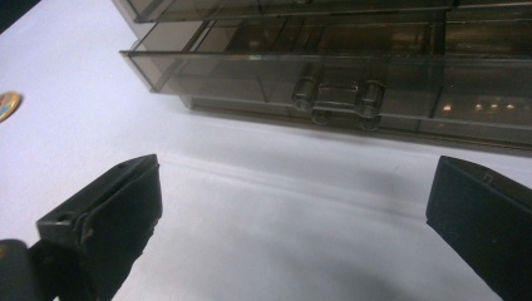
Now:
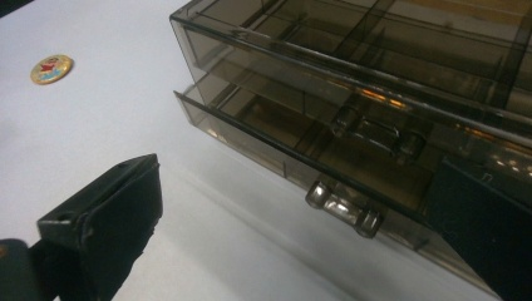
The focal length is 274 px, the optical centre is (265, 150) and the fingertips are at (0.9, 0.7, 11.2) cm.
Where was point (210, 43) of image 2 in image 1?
out of view
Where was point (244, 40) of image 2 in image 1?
out of view
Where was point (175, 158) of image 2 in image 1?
[150, 145]
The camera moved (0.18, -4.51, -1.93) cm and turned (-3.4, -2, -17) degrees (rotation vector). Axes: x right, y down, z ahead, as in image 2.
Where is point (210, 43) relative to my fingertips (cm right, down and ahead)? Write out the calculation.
Match in image 1: out of view, so can't triangulate
Estimated depth ≈ 13.6 cm
Right of the camera = (x − centre x) × depth ÷ focal length = (210 − 265) × 13.6 ÷ 274 = -2.7 cm
Down from the camera = (y − centre y) × depth ÷ focal length = (43 − 150) × 13.6 ÷ 274 = -5.3 cm
Offset = (right, down, depth) − fingertips = (-2.7, -5.3, 13.6) − (0.9, 0.7, 11.2) = (-3.6, -6.0, 2.4) cm
Would the fingertips close on that exact spot? no
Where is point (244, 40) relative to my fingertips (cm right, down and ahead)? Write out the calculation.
Match in image 1: out of view, so can't triangulate
Estimated depth ≈ 12.2 cm
Right of the camera = (x − centre x) × depth ÷ focal length = (244 − 265) × 12.2 ÷ 274 = -0.9 cm
Down from the camera = (y − centre y) × depth ÷ focal length = (40 − 150) × 12.2 ÷ 274 = -4.9 cm
Offset = (right, down, depth) − fingertips = (-0.9, -4.9, 12.2) − (0.9, 0.7, 11.2) = (-1.8, -5.6, 1.0) cm
Would the fingertips close on that exact spot? no
